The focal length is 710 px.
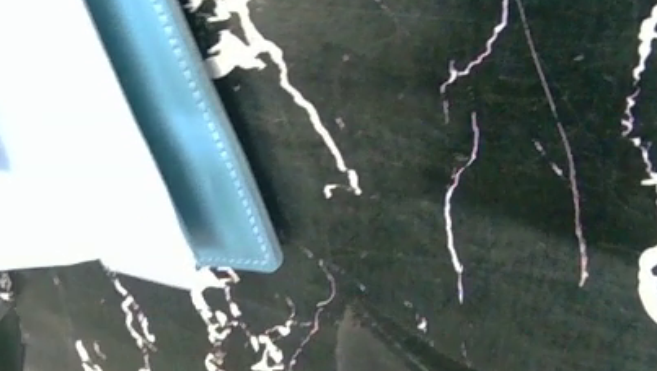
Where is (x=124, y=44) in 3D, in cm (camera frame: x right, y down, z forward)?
(-5.2, -3.6, 17.5)

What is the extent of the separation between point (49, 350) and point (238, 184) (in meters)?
0.18

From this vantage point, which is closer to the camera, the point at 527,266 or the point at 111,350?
the point at 527,266

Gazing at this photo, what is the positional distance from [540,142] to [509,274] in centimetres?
3.7

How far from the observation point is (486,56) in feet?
0.51

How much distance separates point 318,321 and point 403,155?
7.0 centimetres

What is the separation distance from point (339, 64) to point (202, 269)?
0.308ft

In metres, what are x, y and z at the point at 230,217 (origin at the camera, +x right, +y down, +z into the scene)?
(-0.027, 0.009, 0.195)

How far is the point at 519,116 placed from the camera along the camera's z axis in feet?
0.52

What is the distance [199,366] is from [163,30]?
142mm

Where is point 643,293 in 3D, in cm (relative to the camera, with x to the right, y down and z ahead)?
(6.7, 2.4, 16.9)

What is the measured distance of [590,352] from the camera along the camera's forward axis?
18.4 cm

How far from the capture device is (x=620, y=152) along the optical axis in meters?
0.15

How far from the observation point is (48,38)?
18.0 cm

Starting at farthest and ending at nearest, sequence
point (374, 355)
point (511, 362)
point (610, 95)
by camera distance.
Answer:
point (511, 362), point (610, 95), point (374, 355)

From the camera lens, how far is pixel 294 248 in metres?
0.21

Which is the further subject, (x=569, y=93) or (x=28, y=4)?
(x=28, y=4)

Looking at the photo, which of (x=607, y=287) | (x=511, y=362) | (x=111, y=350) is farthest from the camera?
(x=111, y=350)

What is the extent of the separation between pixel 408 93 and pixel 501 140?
22 millimetres

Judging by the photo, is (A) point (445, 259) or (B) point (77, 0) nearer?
(B) point (77, 0)

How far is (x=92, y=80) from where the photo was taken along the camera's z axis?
178 mm

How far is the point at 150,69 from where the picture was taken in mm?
176

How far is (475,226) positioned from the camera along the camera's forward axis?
0.583 ft
